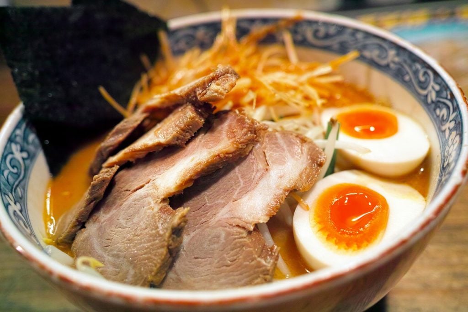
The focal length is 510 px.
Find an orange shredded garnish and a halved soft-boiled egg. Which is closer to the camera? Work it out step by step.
Orange shredded garnish: pixel (256, 74), depth ≈ 26.9 cm
Halved soft-boiled egg: pixel (352, 217), depth ≈ 20.0 cm
Comparison: 20.0 < 26.9
Answer: halved soft-boiled egg
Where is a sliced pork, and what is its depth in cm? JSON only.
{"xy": [147, 209], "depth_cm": 19.0}
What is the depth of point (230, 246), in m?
0.185
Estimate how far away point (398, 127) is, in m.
0.238
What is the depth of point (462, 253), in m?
0.233
